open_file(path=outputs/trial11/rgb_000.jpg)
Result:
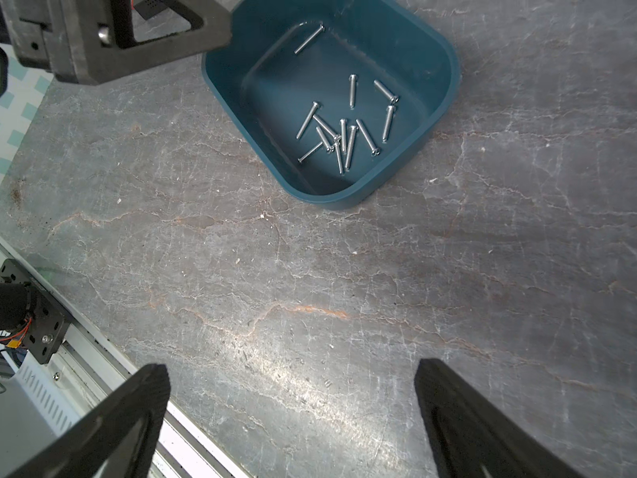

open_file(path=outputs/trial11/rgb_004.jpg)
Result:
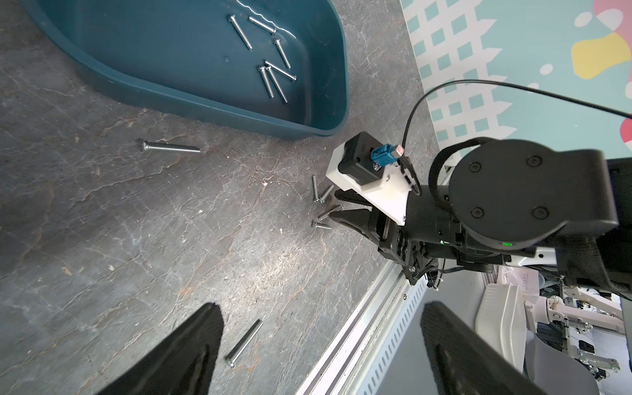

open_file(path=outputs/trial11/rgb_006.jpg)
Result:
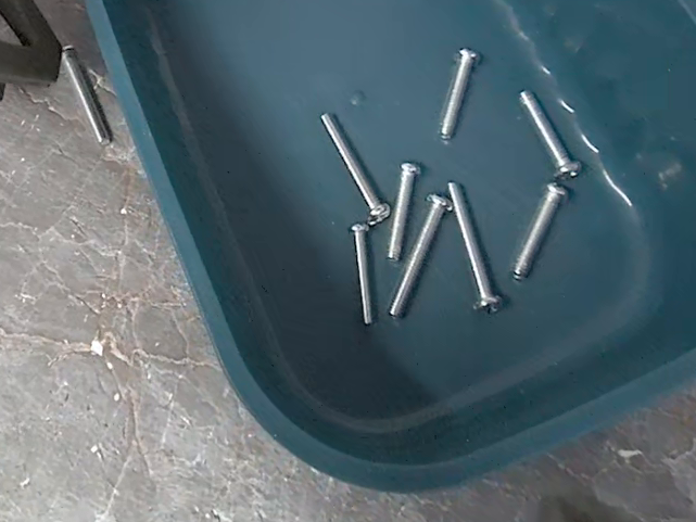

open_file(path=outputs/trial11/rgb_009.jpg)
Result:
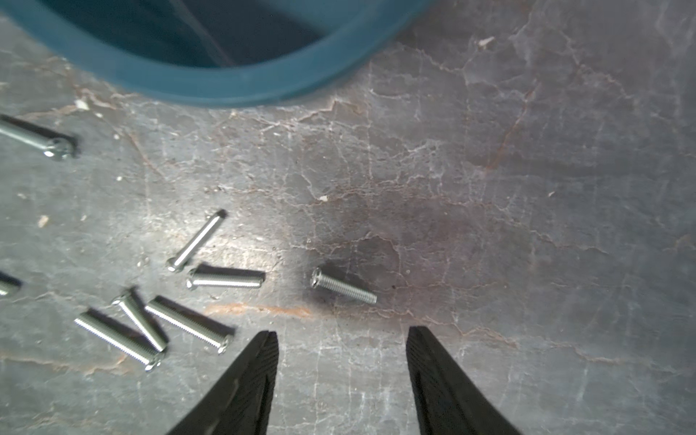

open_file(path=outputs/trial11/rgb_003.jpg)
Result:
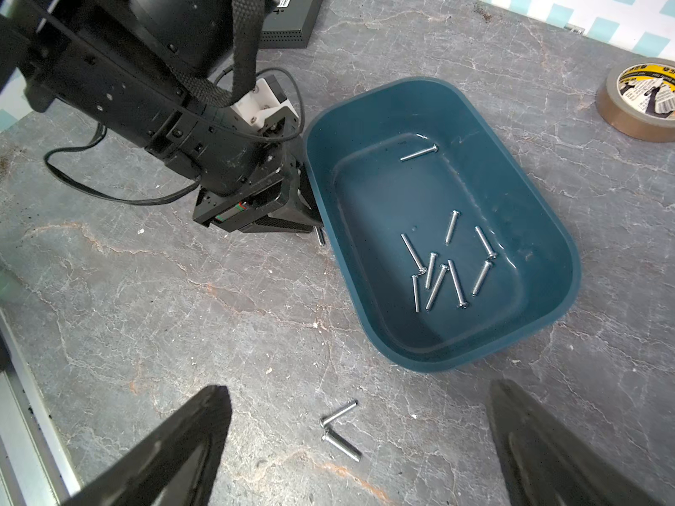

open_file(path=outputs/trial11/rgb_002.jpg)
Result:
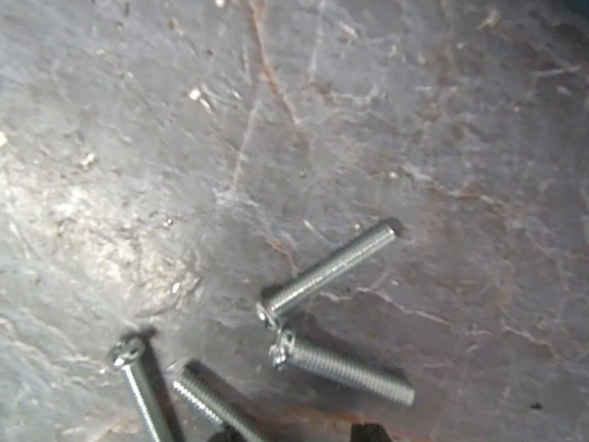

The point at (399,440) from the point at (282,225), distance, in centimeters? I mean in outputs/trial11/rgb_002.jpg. The straight-line distance between the point at (399,440) and the point at (282,225) is 5.8 cm.
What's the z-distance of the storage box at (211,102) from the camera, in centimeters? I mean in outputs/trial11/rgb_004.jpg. The depth of the storage box at (211,102) is 15.6 cm.
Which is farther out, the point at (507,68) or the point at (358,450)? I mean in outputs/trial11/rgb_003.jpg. Between the point at (507,68) and the point at (358,450), the object deeper in the scene is the point at (507,68).
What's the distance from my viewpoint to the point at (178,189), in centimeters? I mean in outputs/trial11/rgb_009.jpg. The z-distance from the camera to the point at (178,189) is 11.4 cm.
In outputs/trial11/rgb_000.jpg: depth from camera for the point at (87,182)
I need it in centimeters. The point at (87,182) has a depth from the camera of 39.0 cm.
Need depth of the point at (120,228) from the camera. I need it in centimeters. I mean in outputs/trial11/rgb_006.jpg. The z-distance from the camera to the point at (120,228) is 26.9 cm.
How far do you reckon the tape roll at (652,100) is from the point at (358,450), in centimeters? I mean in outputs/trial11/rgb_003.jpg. A string stretched from the tape roll at (652,100) to the point at (358,450) would measure 45.2 cm.
